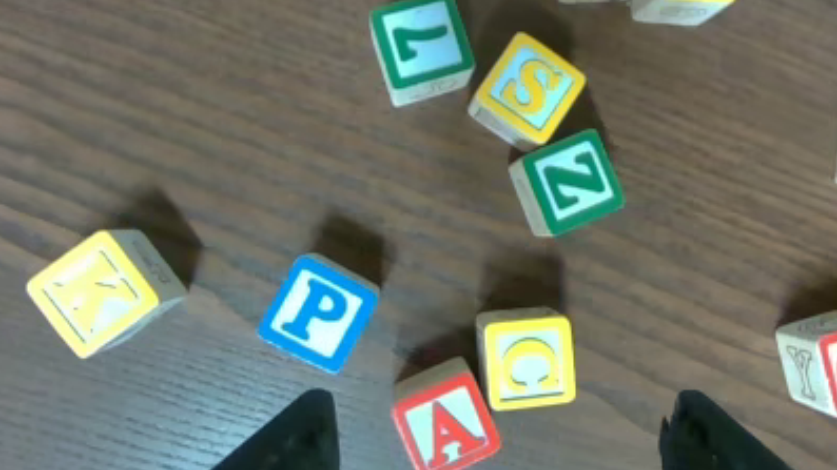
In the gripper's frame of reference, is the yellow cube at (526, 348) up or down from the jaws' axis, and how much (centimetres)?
Move the gripper 8.0 cm down.
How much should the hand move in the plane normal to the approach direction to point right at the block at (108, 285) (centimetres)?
You'd move 12.3 cm left and 5.1 cm down.
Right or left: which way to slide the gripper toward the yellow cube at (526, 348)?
Right.
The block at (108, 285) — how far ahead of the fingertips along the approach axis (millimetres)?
Roughly 109 mm.
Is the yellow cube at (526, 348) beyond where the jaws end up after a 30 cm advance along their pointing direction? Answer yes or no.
No
